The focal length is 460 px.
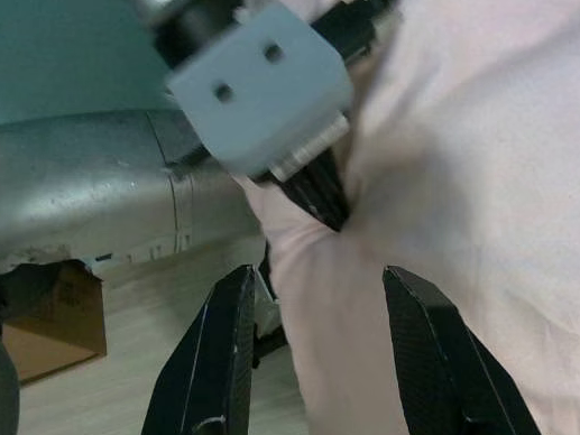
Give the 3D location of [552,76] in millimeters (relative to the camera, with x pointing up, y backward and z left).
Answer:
(55, -180, -102)

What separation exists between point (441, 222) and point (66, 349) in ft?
2.832

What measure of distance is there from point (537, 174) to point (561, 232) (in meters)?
0.023

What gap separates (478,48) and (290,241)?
0.118 m

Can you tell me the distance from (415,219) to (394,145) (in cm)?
3.4

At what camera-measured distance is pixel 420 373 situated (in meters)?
0.087

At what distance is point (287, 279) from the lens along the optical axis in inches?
8.67

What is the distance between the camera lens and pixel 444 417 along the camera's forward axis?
0.249 feet

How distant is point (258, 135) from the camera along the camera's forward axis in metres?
0.132

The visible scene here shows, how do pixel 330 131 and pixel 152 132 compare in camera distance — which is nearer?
pixel 330 131

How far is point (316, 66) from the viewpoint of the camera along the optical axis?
134mm

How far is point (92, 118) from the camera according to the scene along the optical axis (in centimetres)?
30.2

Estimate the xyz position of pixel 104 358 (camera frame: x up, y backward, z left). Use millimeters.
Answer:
(-301, -967, 395)

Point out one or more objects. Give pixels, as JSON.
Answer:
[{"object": "cardboard box", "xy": [51, 329]}]

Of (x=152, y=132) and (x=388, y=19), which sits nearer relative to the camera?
(x=388, y=19)

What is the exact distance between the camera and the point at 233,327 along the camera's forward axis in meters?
0.084

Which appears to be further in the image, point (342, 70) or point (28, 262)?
point (28, 262)

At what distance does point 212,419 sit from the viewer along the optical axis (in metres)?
0.068
